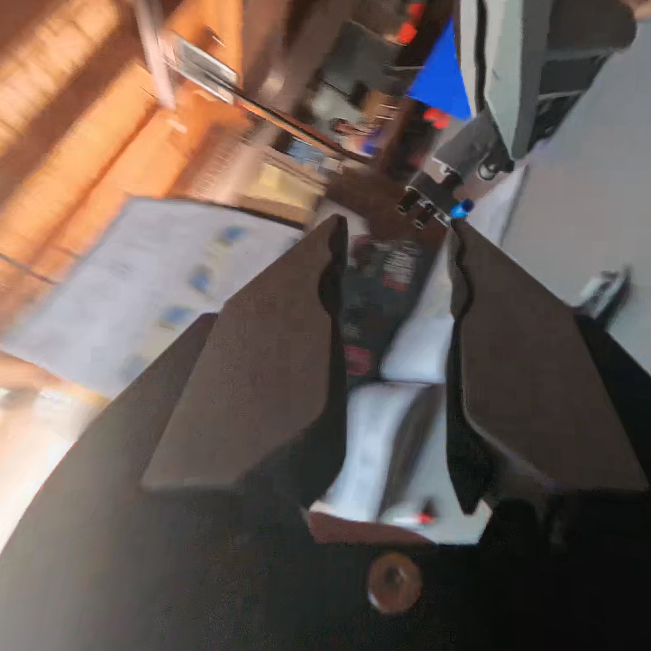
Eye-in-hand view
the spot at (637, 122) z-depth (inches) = 8.5
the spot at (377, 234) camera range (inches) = 18.4
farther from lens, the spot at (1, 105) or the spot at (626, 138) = spot at (1, 105)
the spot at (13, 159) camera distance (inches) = 172.3
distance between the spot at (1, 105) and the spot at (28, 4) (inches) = 34.5
